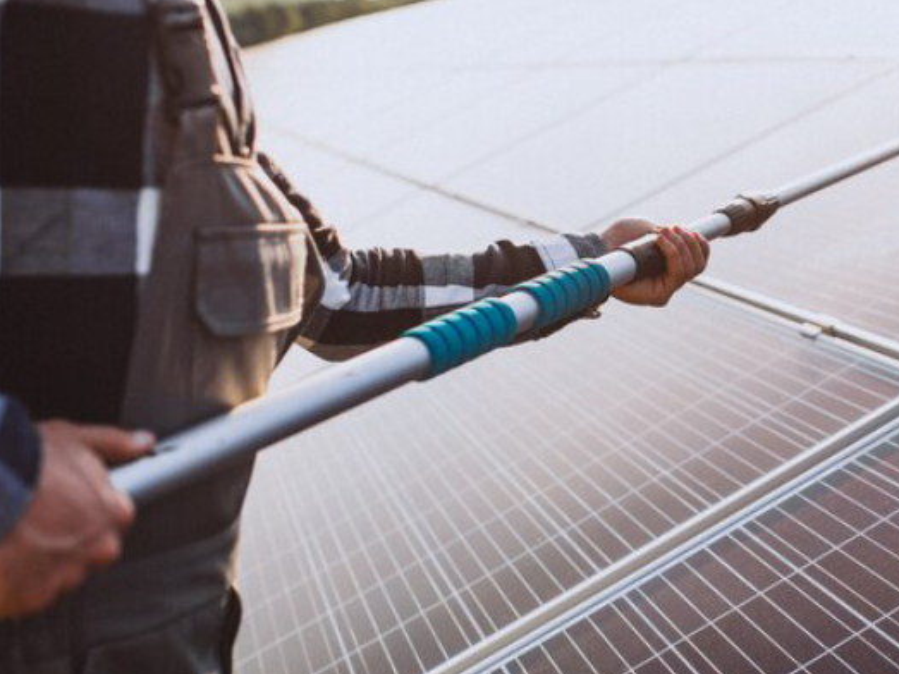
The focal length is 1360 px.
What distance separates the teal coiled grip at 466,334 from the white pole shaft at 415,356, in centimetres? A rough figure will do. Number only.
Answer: 9
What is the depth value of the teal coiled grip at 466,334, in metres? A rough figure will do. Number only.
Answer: 2.00
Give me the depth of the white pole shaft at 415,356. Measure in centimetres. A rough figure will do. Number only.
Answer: 194
